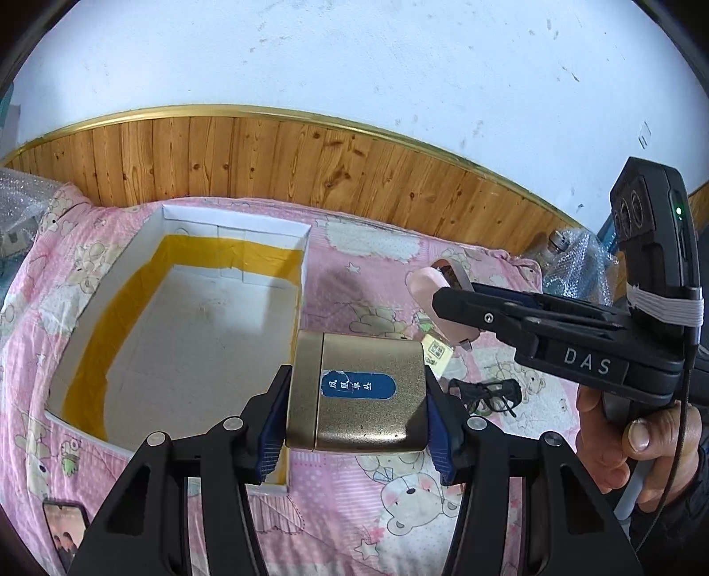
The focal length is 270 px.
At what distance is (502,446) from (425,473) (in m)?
0.28

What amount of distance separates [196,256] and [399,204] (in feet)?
1.44

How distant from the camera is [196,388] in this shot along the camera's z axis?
0.904 feet

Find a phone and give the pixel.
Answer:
(64, 530)

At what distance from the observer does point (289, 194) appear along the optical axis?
0.54 meters

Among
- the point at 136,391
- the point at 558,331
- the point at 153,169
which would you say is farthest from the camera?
the point at 153,169

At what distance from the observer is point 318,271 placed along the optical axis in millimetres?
472

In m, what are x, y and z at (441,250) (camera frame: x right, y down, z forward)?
(0.214, -0.122, 0.635)

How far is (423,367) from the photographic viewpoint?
0.10 m

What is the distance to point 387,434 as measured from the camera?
3.44 inches

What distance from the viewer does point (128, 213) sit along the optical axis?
40.9cm

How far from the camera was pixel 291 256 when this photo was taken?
380 mm

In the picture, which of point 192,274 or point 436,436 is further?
point 192,274

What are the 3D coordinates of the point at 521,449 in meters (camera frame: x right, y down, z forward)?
(0.052, 0.046, 0.064)

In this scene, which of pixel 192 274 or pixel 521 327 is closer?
pixel 521 327

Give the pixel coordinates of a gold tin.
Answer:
[361,392]

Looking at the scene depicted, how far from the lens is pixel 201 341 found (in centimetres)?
31.9

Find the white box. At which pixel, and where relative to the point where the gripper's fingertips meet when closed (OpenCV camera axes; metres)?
(177, 337), offset (-0.237, 0.015, 0.179)

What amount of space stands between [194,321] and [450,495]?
41.2 centimetres

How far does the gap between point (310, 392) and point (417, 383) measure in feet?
0.13
